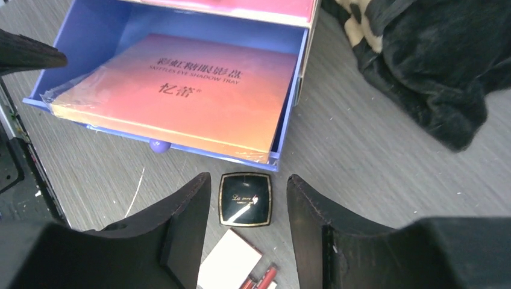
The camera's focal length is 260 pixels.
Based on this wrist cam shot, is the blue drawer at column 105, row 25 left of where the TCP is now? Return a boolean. true
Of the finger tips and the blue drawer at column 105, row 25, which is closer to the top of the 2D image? the blue drawer at column 105, row 25
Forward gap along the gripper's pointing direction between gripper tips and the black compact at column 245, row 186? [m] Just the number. 0.087
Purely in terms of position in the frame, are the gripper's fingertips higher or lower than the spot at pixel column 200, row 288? higher
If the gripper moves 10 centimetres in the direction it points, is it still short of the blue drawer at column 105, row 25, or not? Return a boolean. true
